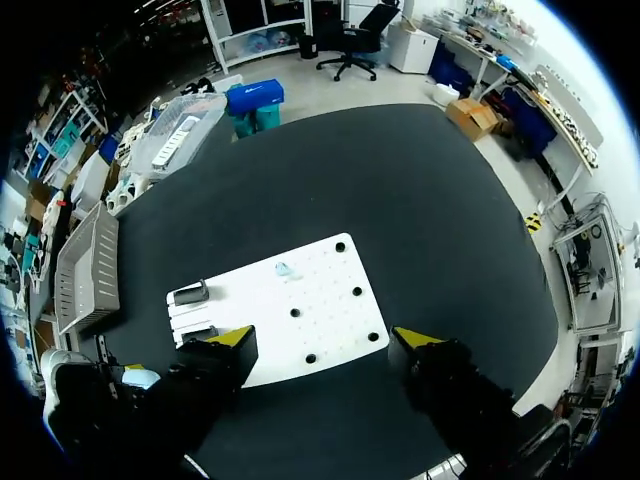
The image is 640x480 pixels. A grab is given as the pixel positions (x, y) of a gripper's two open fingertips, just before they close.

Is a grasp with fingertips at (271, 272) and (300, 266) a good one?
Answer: Yes

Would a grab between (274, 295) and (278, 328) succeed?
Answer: No

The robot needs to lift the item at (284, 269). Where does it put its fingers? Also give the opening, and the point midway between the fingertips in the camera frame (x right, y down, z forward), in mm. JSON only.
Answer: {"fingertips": [[275, 283], [295, 263]], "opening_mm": 35, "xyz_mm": [-49, 28, 261]}

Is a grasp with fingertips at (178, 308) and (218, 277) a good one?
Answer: Yes

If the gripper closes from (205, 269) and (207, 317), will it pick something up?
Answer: Yes

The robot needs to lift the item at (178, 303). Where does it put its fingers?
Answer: [[195, 281], [200, 310]]

